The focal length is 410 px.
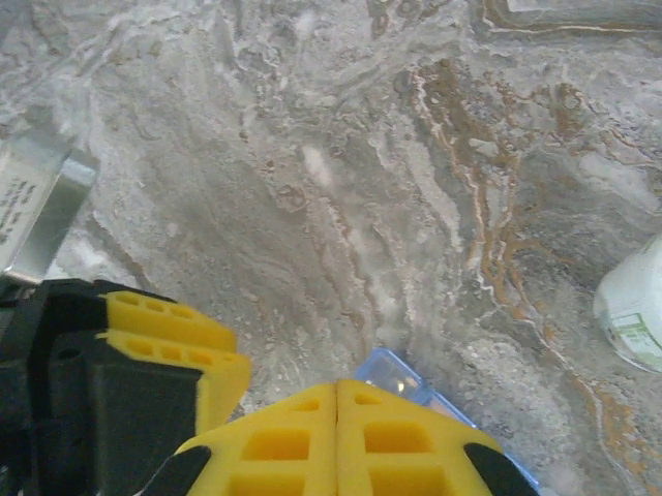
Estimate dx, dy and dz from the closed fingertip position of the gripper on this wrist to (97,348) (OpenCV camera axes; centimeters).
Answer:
(-8.0, -0.2, 4.1)

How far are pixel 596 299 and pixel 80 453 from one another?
0.675 feet

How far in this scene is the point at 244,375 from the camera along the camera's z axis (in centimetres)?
17.6

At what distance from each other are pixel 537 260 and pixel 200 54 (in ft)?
0.935

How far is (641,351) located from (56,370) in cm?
19.0

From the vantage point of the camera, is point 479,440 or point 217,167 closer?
point 479,440

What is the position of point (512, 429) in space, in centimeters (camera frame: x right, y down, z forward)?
(8.1, 8.1, 18.0)

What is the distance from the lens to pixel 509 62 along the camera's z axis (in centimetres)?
22.0

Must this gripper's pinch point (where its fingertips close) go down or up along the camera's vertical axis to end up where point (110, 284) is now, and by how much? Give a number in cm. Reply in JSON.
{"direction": "up", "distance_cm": 1.9}

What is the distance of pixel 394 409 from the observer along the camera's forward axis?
75 mm

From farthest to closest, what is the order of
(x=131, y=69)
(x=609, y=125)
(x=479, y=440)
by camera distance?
(x=131, y=69) → (x=609, y=125) → (x=479, y=440)

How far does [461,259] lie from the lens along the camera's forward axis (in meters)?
0.205

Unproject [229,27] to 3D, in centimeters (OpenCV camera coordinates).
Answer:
(-8.0, -17.1, 31.0)

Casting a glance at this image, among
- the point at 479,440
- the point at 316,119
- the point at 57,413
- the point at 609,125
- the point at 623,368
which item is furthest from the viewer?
the point at 316,119

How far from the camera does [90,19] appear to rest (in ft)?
1.266

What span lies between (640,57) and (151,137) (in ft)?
1.032

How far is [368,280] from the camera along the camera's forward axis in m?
0.221

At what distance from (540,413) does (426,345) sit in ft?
0.186

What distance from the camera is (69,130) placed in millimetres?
356

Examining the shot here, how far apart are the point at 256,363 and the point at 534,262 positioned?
15.9 cm

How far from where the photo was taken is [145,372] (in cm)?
13.4

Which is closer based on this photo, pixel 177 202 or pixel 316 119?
pixel 316 119

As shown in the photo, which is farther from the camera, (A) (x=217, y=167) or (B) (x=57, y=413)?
(A) (x=217, y=167)

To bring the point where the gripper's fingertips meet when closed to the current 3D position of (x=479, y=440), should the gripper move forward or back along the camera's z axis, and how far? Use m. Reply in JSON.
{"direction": "back", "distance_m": 0.029}

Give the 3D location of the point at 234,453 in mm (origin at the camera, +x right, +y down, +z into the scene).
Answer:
(-15, 32, 62)

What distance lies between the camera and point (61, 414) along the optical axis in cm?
12.8

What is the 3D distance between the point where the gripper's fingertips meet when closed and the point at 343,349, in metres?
0.125
